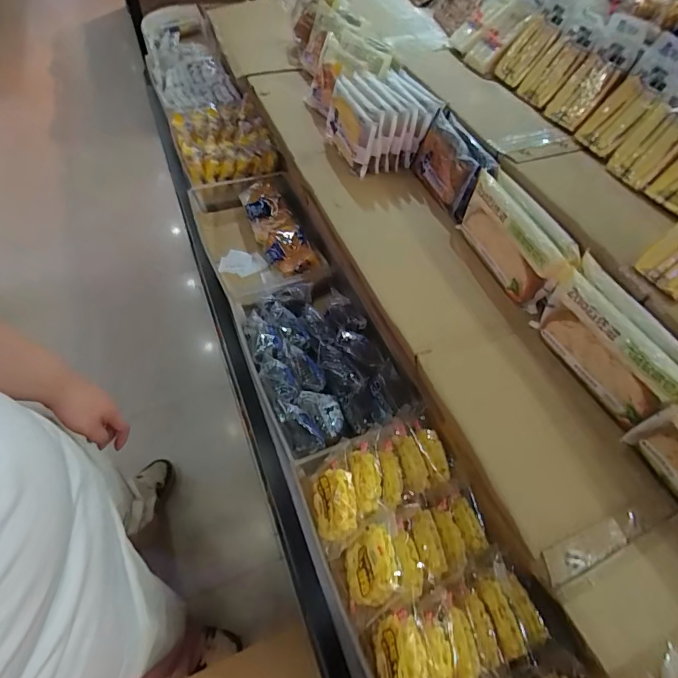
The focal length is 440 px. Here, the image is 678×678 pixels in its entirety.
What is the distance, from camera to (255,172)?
0.95m

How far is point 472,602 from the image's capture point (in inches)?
18.99

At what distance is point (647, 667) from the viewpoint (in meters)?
0.37

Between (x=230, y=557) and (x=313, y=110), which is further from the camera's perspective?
(x=230, y=557)

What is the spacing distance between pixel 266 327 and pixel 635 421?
500mm

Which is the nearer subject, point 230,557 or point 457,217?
point 457,217

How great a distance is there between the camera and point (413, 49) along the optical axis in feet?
2.64

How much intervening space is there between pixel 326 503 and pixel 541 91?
0.70 metres

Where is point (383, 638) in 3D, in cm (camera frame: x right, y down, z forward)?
(4.7, 32.0, 46.8)

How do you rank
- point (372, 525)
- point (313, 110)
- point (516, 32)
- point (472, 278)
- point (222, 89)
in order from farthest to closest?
point (222, 89) > point (313, 110) > point (516, 32) > point (472, 278) > point (372, 525)

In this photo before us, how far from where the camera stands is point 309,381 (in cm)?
64.7

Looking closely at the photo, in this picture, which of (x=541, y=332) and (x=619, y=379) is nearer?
(x=619, y=379)

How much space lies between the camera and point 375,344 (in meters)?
0.67

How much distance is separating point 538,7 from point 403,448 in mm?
706

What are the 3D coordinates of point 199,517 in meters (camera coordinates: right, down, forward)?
(-0.409, 0.524, 1.288)

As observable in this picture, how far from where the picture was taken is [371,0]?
3.161 ft

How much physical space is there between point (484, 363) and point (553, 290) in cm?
12.7

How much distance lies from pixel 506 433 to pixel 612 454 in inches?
4.26

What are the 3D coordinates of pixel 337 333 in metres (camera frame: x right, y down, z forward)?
(-0.003, -0.008, 0.682)

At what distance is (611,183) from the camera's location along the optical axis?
0.60 meters

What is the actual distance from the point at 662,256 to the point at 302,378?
46.3 centimetres

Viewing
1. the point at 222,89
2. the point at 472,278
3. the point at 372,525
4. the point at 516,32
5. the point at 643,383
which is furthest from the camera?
the point at 222,89

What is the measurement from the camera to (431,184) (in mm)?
712
